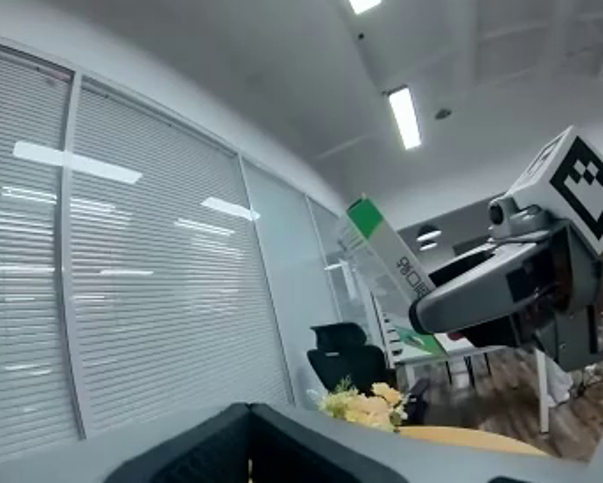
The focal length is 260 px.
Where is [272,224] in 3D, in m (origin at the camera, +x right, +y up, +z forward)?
(-0.190, 0.114, 1.771)

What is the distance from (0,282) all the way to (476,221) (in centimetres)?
603.1

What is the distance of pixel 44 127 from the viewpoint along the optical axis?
0.611 metres

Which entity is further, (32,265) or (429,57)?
(429,57)

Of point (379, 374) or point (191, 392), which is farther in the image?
point (379, 374)

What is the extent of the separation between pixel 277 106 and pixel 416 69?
1675 millimetres

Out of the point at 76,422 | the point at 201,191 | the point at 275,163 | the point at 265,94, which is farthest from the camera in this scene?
the point at 265,94

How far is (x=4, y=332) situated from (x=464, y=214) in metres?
5.196

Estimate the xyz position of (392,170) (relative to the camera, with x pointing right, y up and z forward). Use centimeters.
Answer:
(142.1, 111.6, 416.4)

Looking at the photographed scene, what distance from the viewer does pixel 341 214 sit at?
349.7cm

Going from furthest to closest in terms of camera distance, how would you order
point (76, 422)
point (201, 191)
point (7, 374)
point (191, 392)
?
point (201, 191)
point (191, 392)
point (76, 422)
point (7, 374)

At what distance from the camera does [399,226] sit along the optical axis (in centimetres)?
407.2

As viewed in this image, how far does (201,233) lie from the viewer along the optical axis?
114.4 cm

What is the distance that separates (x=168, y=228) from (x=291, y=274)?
0.971 m

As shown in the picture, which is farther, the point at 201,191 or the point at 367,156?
the point at 367,156

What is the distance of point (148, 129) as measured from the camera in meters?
1.057

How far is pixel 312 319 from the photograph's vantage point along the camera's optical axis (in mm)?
1859

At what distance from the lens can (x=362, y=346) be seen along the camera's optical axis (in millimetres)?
1305

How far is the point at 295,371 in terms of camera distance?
4.721 ft

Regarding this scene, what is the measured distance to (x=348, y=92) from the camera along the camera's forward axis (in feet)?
9.216

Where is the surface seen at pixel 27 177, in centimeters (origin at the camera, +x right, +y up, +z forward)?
(-78.2, 22.4, 52.9)

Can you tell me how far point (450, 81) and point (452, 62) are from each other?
30.2 cm

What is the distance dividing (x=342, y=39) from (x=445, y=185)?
2.636 m
